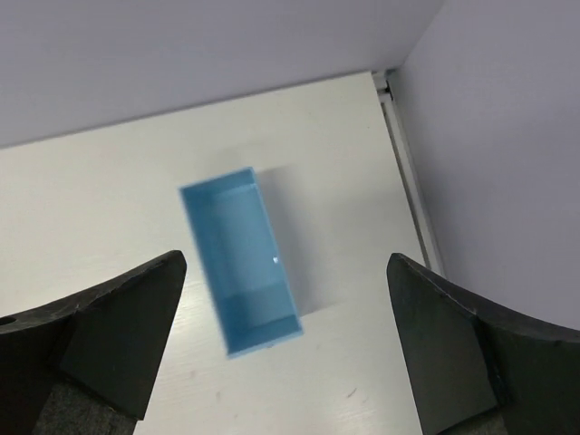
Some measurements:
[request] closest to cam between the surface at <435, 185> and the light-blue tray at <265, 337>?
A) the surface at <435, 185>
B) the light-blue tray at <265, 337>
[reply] B
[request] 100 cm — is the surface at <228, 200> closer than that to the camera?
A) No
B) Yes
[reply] B
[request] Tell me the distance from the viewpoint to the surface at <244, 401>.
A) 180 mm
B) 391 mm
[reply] B
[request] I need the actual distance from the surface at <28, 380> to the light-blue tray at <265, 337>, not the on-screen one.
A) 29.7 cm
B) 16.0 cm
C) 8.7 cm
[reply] A
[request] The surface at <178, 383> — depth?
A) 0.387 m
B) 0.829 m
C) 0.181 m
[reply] A
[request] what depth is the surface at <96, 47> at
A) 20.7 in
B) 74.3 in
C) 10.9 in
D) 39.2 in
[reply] C
